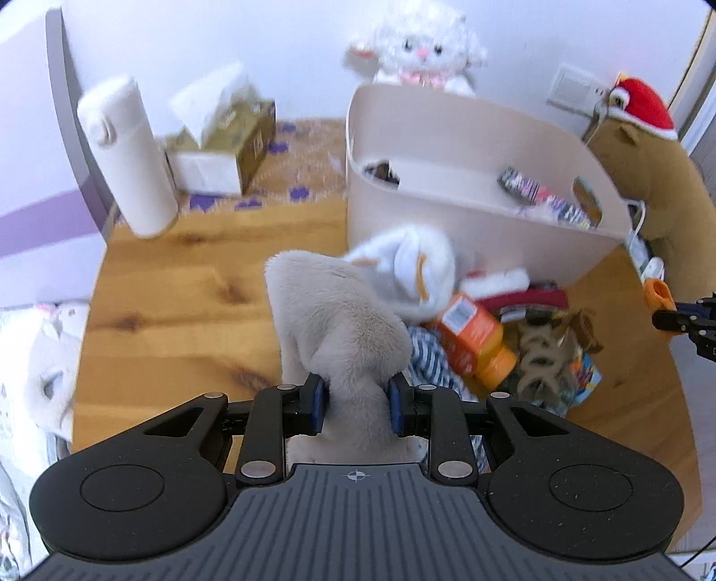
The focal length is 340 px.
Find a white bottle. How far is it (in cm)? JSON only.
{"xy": [110, 111], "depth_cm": 19.3}
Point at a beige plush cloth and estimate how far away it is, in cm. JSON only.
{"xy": [336, 331], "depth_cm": 13.1}
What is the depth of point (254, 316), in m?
0.30
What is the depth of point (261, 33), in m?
0.34
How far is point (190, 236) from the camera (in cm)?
33.7
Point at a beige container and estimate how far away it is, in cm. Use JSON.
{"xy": [448, 148], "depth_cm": 39.7}
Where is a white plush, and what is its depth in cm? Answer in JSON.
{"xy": [424, 43], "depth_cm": 30.1}
